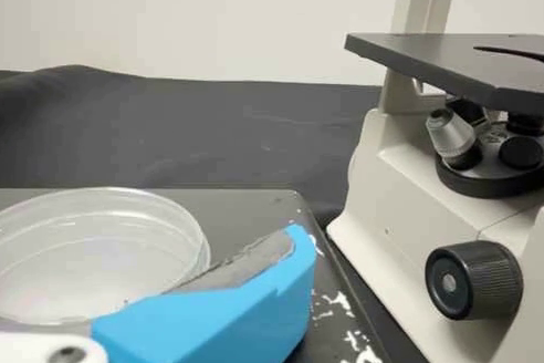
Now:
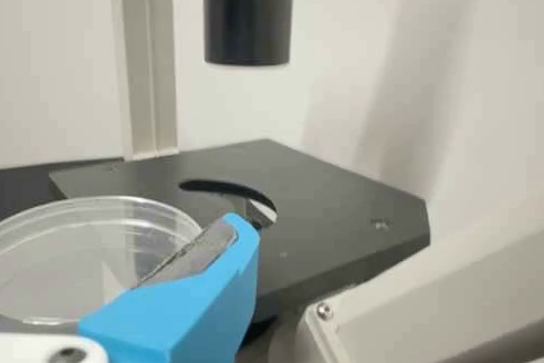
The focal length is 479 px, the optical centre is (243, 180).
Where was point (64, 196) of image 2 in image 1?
[373, 44]
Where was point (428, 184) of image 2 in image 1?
out of view
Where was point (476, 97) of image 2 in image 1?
out of view
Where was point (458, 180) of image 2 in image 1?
out of view
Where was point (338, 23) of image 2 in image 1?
out of view
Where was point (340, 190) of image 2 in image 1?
out of view
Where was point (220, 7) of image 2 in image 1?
out of view
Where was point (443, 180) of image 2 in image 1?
out of view
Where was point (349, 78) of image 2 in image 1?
out of view
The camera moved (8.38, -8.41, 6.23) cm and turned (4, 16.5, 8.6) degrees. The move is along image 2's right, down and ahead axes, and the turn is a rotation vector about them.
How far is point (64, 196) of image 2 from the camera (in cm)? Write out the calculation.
Match in image 1: (373, 44)
Lens distortion: small
Corrected for the turn = (373, 44) rotated by (-4, -16.5, -8.6) degrees = (213, 76)
Disparity in x = 213 - 64 = 149 px
Pixels from centre = 213 - 243 = -30 px
Depth = (focal length * move right - pixels from centre * move ahead) / disparity = (479 * 8.38 - (-30) * 6.23) / 149 = (4014.02 - (-186.9)) / 149 = 4200.92 / 149 = 28.2 cm
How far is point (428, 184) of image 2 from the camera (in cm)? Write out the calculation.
Match in image 1: out of view, so can't triangulate
Depth ~ 42.0 cm
